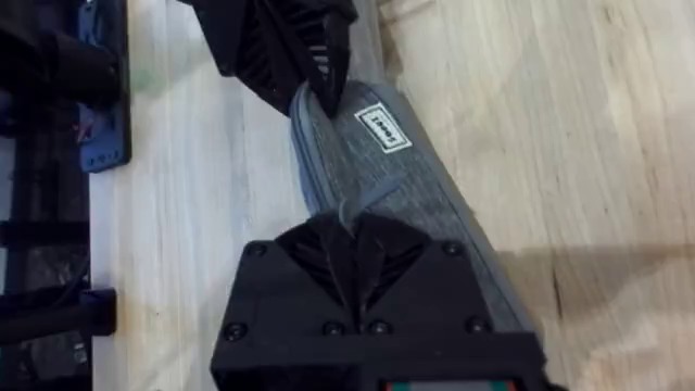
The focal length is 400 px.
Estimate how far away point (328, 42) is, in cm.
22.7
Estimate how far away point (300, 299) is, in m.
0.12
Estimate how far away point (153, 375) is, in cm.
37.7
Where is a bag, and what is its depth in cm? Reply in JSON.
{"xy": [418, 190], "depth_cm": 22.4}
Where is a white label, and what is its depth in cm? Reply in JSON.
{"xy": [382, 128], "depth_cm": 23.4}
